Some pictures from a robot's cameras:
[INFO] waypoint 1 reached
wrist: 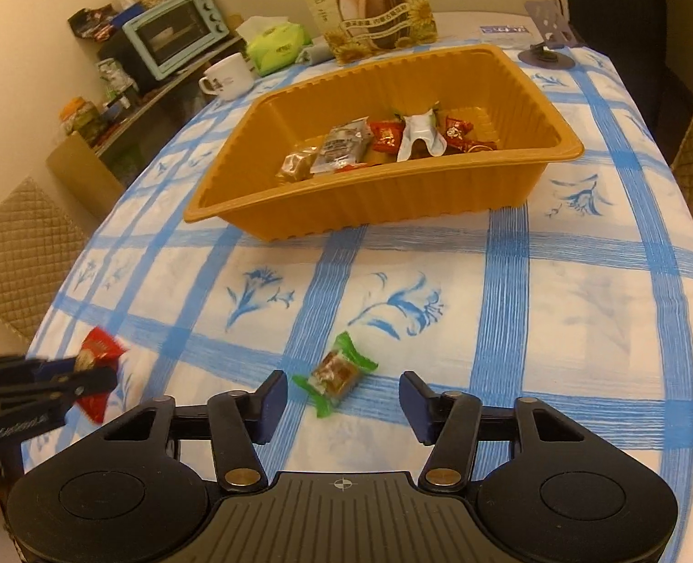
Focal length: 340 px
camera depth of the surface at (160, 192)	44.9 cm
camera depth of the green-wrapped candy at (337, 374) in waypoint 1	18.0 cm
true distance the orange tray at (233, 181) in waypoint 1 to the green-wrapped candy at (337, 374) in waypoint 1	19.3 cm
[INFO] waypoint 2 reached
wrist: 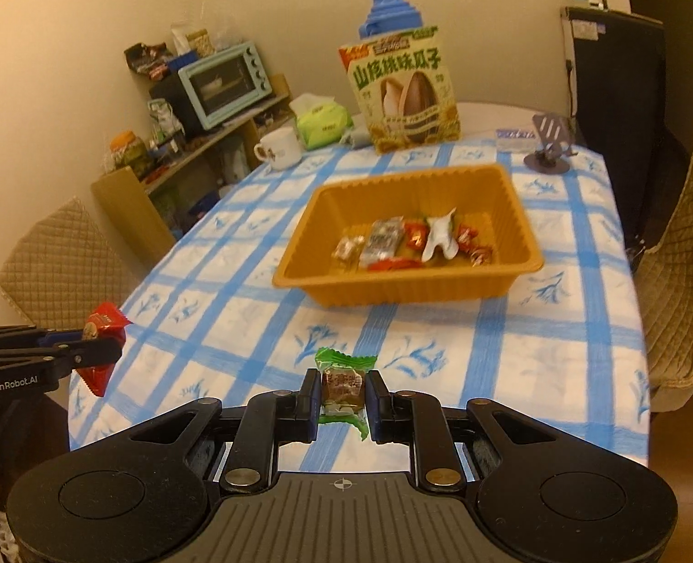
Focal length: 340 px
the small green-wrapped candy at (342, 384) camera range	12.5 cm
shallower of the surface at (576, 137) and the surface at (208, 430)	the surface at (208, 430)
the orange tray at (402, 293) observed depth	35.8 cm
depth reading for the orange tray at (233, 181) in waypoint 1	27.9 cm
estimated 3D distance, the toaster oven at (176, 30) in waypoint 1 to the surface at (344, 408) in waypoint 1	148.9 cm
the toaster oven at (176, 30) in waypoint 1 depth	95.9 cm
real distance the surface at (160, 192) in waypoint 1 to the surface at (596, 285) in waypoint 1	53.2 cm
